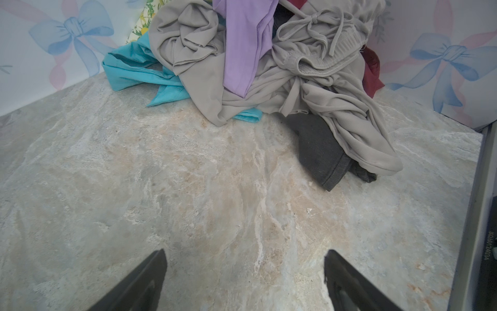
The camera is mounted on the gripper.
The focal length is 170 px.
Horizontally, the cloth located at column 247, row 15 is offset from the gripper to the right.
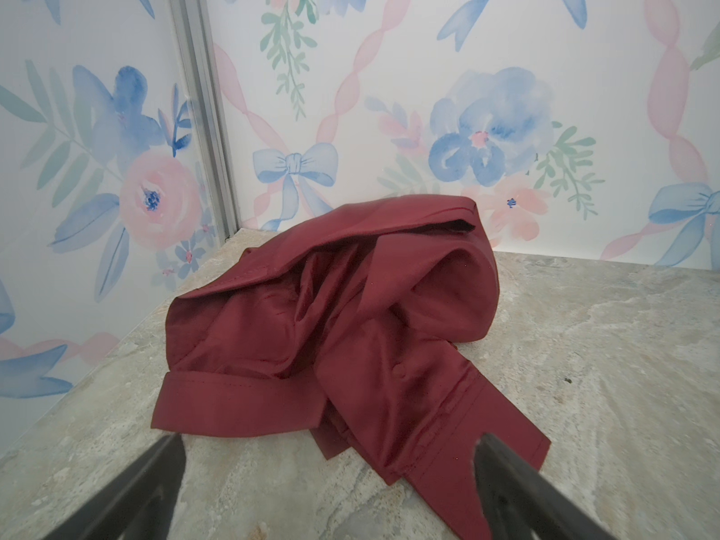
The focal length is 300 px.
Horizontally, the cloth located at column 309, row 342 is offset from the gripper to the left.
